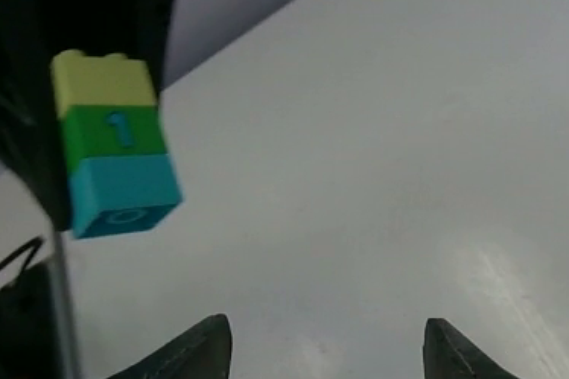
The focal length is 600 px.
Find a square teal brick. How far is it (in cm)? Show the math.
Pixel: (123, 195)
Edge pixels: (72, 198), (180, 193)
Size in the image = √((180 - 72)² + (198 - 193)²) = 108 px
Physical size ≈ 3.6 cm
Depth = focal length × physical size / size in the image = 600 × 3.6 / 108 = 20.0 cm
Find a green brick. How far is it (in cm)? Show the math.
Pixel: (93, 128)
Edge pixels: (64, 141), (158, 120)
Size in the image = √((158 - 64)² + (141 - 120)²) = 96 px
Physical size ≈ 3.3 cm
Depth = focal length × physical size / size in the image = 600 × 3.3 / 96 = 20.6 cm
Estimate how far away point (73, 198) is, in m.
0.21
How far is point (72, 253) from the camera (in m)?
0.69
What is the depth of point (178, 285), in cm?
59.9
